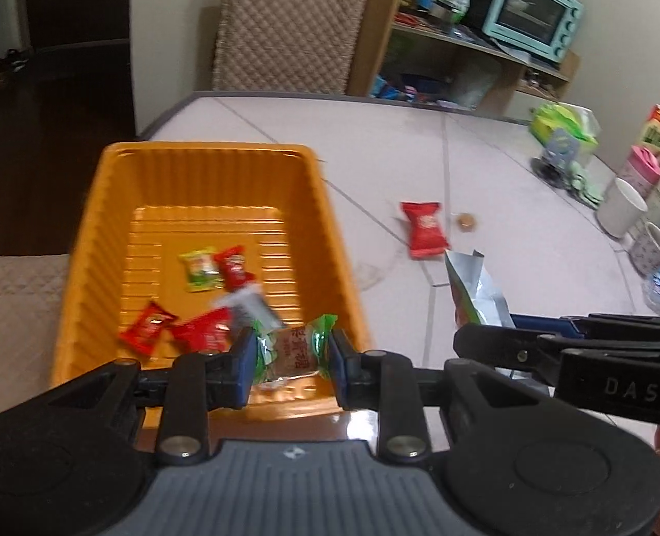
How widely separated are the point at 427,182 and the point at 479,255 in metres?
0.339

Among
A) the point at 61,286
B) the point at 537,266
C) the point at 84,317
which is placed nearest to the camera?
the point at 84,317

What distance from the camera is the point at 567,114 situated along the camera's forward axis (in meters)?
0.691

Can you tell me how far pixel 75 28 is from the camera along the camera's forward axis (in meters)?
1.943

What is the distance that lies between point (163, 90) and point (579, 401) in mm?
1555

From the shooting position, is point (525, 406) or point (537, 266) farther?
point (537, 266)

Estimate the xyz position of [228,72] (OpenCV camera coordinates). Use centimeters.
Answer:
(-30.6, -60.3, 104.9)

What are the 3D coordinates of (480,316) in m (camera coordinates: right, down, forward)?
(0.078, 0.026, 0.188)

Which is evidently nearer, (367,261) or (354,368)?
(354,368)

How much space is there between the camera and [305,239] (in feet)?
1.182

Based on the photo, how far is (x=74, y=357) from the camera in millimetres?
206

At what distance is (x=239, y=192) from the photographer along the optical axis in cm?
39.7

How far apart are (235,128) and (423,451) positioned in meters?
0.519

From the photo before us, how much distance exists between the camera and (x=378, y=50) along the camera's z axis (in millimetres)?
992

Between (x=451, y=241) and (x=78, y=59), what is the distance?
9.098 feet

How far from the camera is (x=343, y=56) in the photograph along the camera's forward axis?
1.109m

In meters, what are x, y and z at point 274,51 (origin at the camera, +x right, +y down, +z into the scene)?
(-0.160, -0.668, 1.045)

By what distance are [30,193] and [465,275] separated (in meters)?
1.671

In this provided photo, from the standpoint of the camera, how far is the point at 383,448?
0.064 metres

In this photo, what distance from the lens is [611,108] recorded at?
109.2 cm

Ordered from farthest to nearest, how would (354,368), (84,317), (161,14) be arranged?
(161,14) → (84,317) → (354,368)

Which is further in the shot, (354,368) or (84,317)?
(84,317)

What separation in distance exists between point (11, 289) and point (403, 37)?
1568 mm
